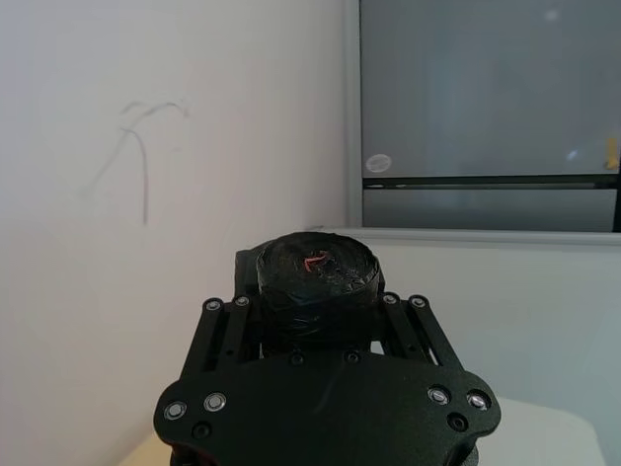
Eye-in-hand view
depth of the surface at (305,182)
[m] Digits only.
0.829

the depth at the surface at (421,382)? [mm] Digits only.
114

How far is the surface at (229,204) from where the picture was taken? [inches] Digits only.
23.3

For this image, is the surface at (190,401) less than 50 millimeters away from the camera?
no

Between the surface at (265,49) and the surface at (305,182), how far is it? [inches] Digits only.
10.9

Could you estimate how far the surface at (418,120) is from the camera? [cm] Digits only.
101.3

